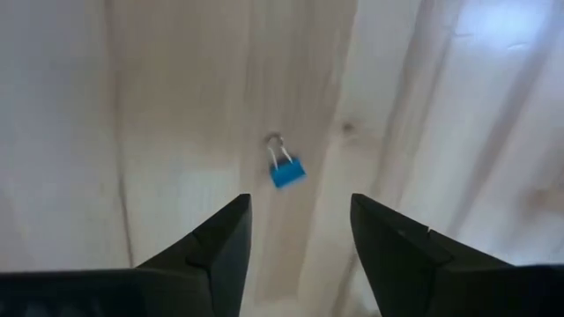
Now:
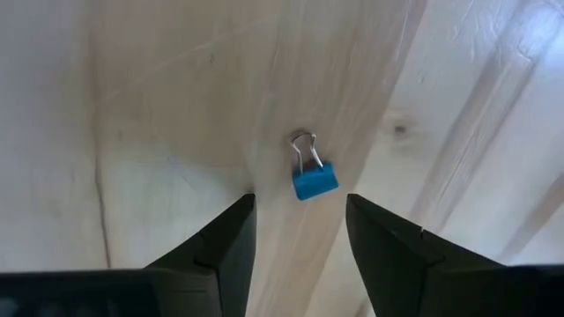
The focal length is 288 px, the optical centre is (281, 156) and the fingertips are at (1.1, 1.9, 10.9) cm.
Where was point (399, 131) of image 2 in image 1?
[347, 129]
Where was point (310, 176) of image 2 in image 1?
[283, 169]
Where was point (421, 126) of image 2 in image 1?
[365, 122]
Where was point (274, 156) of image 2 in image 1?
[254, 155]
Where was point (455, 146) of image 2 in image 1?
[394, 137]
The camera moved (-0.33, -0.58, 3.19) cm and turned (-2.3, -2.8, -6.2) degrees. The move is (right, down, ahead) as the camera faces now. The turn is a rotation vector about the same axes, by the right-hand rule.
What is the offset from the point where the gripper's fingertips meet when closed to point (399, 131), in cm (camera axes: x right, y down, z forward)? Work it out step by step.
Same point in image 1: (347, 129)
Lens distortion: small
Corrected for the turn = (347, 129) rotated by (2.3, 2.8, 6.2) degrees = (365, 125)
Disparity in x = 365 − 399 = -34 px
Pixels from centre = 365 − 281 = 84 px
Depth = (focal length × move right − pixels from centre × move ahead) / disparity = (288 × (-0.33) − 84 × 3.19) / (-34) = (-95.04 − 267.96) / (-34) = -363 / (-34) = 10.7 cm
Right of the camera = (x − centre x) × depth / focal length = (399 − 281) × 10.7 / 288 = 4.4 cm
Down from the camera = (y − centre y) × depth / focal length = (131 − 156) × 10.7 / 288 = -0.9 cm
Offset = (right, down, depth) − fingertips = (4.4, -0.9, 10.7) − (1.1, 1.9, 10.9) = (3.3, -2.8, -0.2) cm
Would closing now pinch that exact spot? no
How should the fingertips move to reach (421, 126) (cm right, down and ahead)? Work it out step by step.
Same point in image 1: (365, 122)
Lens distortion: small
Corrected for the turn = (365, 122) rotated by (2.3, 2.8, 6.2) degrees = (385, 120)
Disparity in x = 385 − 421 = -36 px
Pixels from centre = 385 − 281 = 104 px
Depth = (focal length × move right − pixels from centre × move ahead) / disparity = (288 × (-0.33) − 104 × 3.19) / (-36) = (-95.04 − 331.76) / (-36) = -426.8 / (-36) = 11.9 cm
Right of the camera = (x − centre x) × depth / focal length = (421 − 281) × 11.9 / 288 = 5.8 cm
Down from the camera = (y − centre y) × depth / focal length = (126 − 156) × 11.9 / 288 = -1.2 cm
Offset = (right, down, depth) − fingertips = (5.8, -1.2, 11.9) − (1.1, 1.9, 10.9) = (4.7, -3.1, 1.0) cm
Would closing now pinch that exact spot? no
